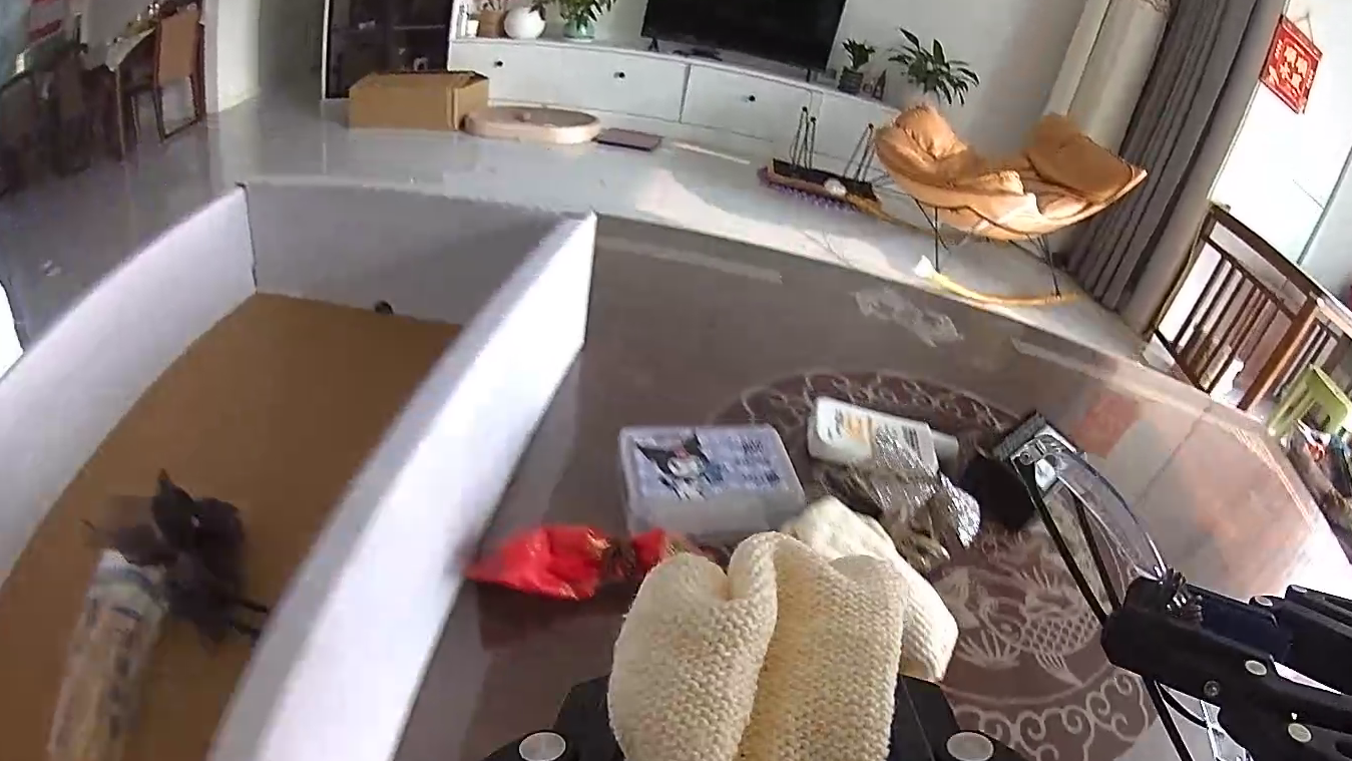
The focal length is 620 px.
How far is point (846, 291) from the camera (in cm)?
57.1
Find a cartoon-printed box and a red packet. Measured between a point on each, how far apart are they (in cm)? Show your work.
Cartoon-printed box: pixel (710, 476), depth ≈ 30.7 cm
Red packet: pixel (551, 561), depth ≈ 25.9 cm
Difference in the image plane ≈ 7.7 cm
Depth difference = 30.7 - 25.9 = 4.8 cm
Distance = sqrt(difference in the image plane^2 + depth difference^2) = sqrt(7.7^2 + 4.8^2) = 9.1 cm
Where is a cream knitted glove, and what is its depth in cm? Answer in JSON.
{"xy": [765, 661], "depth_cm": 9.1}
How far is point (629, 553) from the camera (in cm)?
27.3
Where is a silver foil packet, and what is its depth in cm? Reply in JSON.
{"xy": [919, 498], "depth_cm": 31.1}
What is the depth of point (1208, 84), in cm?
157.4
